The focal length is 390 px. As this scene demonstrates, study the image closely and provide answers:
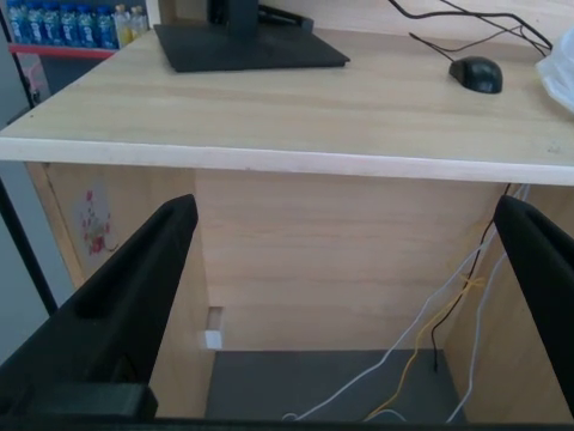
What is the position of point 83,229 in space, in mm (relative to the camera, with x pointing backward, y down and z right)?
(-434, 15, -218)

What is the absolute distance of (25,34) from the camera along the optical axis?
1.544 meters

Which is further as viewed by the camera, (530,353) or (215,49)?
(530,353)

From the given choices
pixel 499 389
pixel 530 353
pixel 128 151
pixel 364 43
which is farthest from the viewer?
pixel 499 389

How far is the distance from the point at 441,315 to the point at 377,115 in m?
0.968

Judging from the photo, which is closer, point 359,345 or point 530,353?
point 530,353

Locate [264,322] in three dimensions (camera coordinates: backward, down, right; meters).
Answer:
(-1.195, 0.329, -0.066)

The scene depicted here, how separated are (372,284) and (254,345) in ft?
1.485

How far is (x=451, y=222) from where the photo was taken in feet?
3.132

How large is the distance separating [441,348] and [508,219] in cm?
128.5

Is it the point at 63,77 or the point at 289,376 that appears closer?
the point at 289,376

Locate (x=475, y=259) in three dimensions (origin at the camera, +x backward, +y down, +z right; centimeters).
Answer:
(-100.7, 11.9, 50.8)

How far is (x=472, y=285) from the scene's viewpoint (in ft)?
3.475

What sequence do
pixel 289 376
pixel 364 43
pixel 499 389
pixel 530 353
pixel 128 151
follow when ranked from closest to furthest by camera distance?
1. pixel 128 151
2. pixel 364 43
3. pixel 530 353
4. pixel 499 389
5. pixel 289 376

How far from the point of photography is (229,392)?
1.156 meters

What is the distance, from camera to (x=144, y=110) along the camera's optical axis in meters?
0.364

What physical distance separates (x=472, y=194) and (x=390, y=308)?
1.431ft

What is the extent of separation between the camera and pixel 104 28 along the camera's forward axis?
152.7 centimetres

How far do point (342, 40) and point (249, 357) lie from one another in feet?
3.165

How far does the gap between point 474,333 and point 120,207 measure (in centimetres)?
99.5

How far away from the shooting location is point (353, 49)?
0.610 m

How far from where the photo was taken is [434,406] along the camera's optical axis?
1126mm

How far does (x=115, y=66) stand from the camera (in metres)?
0.462
